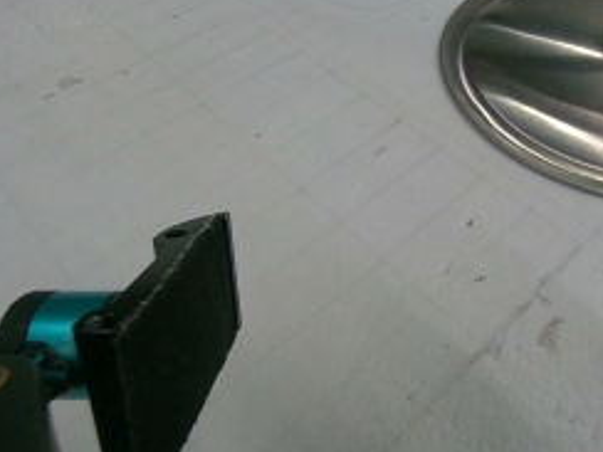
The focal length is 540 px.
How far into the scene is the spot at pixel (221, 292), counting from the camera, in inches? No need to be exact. 4 inches
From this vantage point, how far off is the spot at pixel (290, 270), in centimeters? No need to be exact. 16 centimeters
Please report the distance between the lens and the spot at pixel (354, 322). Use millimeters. 148 millimeters
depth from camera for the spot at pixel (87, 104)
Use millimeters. 215 millimeters
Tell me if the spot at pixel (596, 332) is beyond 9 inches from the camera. No
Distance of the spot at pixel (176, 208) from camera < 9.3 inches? Yes
